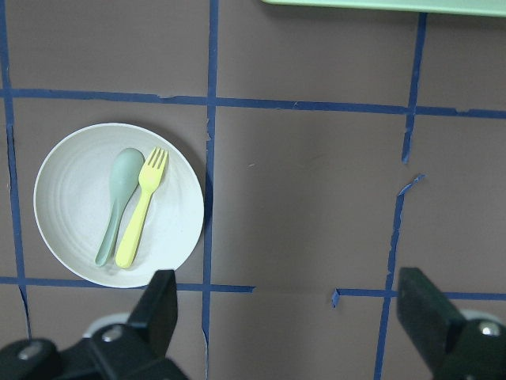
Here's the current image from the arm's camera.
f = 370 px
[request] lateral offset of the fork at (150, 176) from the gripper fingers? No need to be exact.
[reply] 6 inches to the left
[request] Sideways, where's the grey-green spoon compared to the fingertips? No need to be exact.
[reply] 7 inches to the left
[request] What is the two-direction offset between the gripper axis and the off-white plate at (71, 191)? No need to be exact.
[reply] 10 inches to the left; 1 inch down
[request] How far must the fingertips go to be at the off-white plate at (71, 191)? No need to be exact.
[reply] 15 inches
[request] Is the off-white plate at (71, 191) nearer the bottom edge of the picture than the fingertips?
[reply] no
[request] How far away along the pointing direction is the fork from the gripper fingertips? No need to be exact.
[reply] 11 inches
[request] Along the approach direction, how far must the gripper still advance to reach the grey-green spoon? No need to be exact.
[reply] 11 inches
